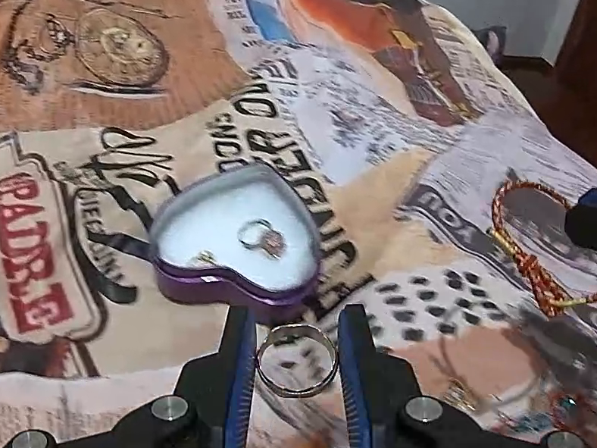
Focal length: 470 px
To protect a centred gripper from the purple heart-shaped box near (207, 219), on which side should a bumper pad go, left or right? Left
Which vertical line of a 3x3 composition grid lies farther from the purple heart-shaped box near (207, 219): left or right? Right
